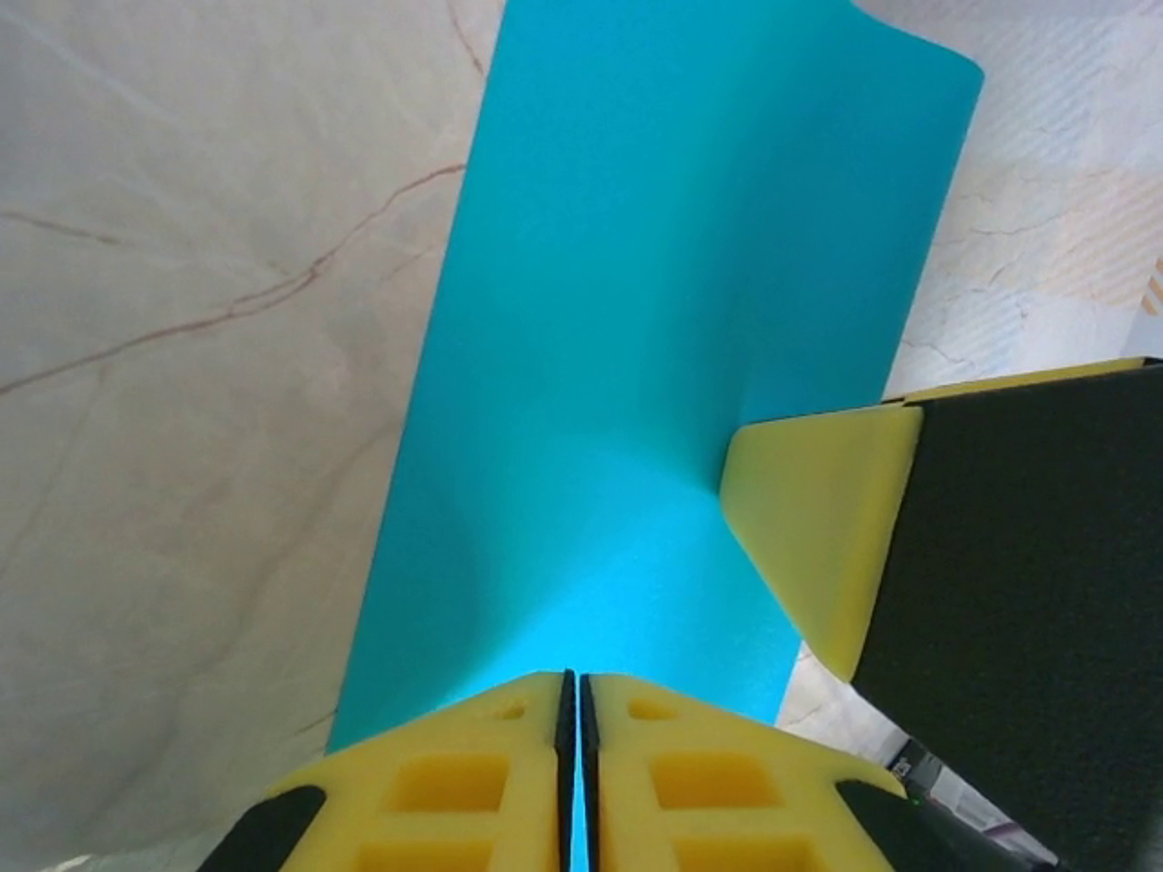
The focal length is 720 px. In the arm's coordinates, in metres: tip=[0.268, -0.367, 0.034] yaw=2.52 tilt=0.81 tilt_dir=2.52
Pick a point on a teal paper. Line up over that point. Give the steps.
Teal paper: pixel (709, 180)
Going straight down, the gripper lands at: (505, 655)
Error right in the picture ≈ 0.037 m
Error up in the picture ≈ 0.061 m
Picture right, in the arm's axes = (cos(yaw), sin(yaw)) = (cos(2.52), sin(2.52)) = (-0.813, 0.582)
Picture up, in the arm's axes = (-sin(yaw), cos(yaw)) = (-0.582, -0.813)
Move = error right × picture right + error up × picture up = 0.037 × (-0.813, 0.582) + 0.061 × (-0.582, -0.813) = (-0.066, -0.028) m
Target = tip + move = (0.268, -0.367) + (-0.066, -0.028) = (0.202, -0.395) m
Distance to move = √((-0.066)² + (-0.028)²) = 0.072 m
Lined up already (within 0.02 m)? 0.072 ≥ 0.02, so no
